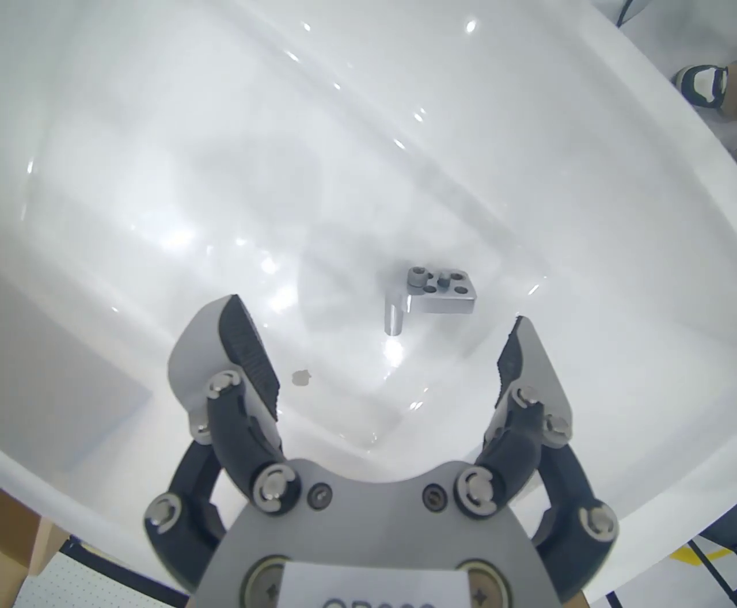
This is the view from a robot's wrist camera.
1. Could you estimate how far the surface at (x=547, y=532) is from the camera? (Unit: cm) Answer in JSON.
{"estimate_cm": 6.4}
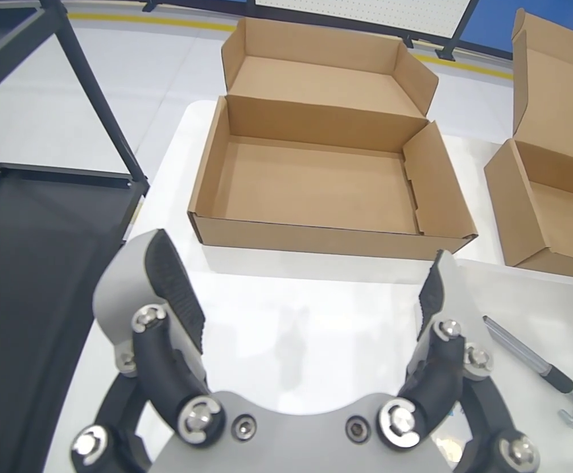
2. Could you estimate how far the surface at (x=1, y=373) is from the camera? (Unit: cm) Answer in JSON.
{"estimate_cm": 38.8}
